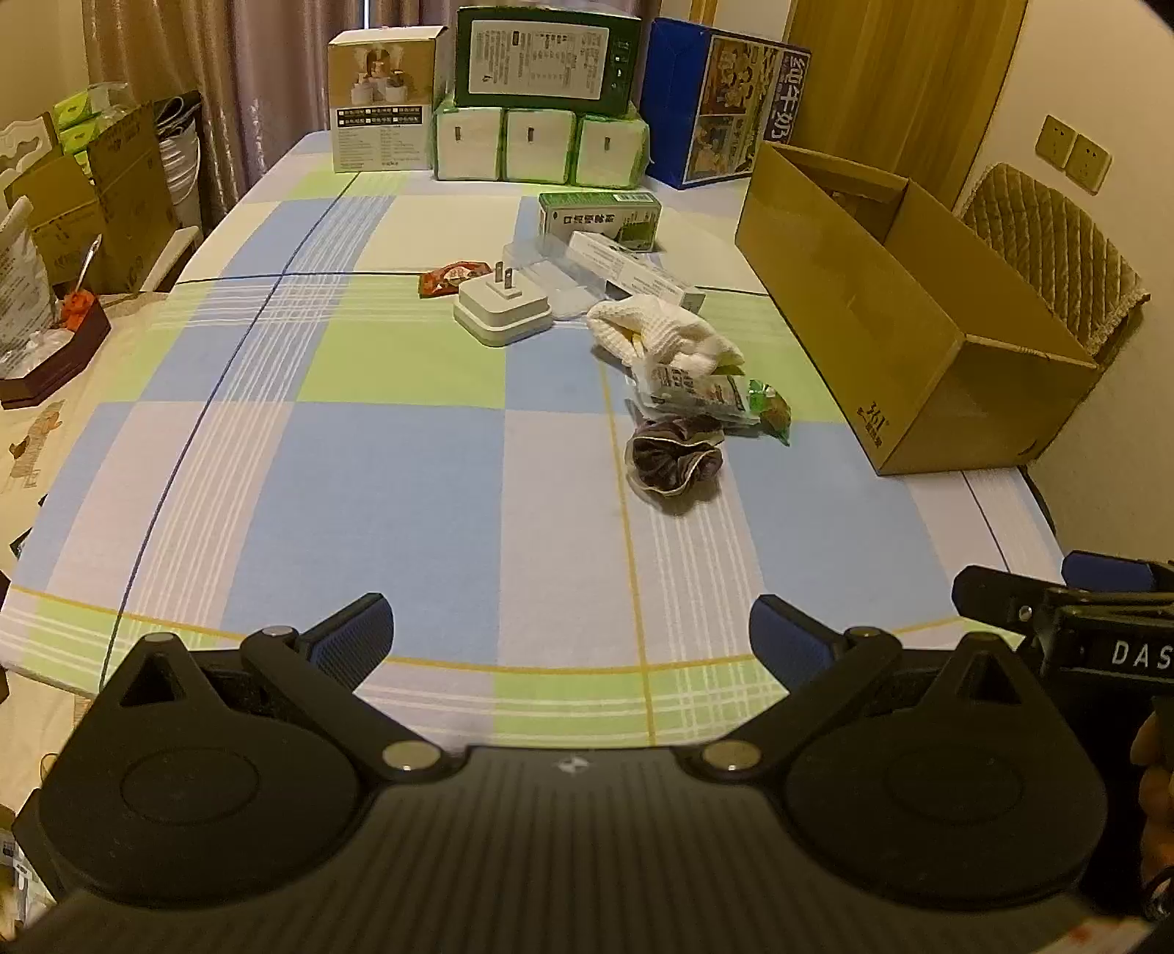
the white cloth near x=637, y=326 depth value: 38.2 centimetres
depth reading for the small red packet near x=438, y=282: 44.7 centimetres
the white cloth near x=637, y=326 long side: 10.5 centimetres
